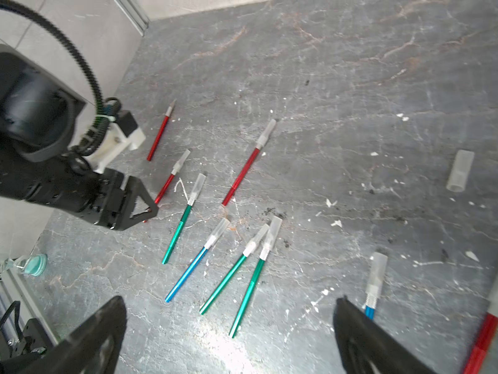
How much left-right adjustment before the fingers are lined up with the uncapped red knife?
A: 0.148 meters right B: 0.148 meters left
B
In gripper-forward terms, how far away is the loose cap from the tips?
A: 0.228 meters B: 0.130 meters C: 0.399 meters
B
How far does the hand need to go straight ahead to be even with the uncapped red knife?
A: 0.359 meters B: 0.169 meters C: 0.247 meters
A
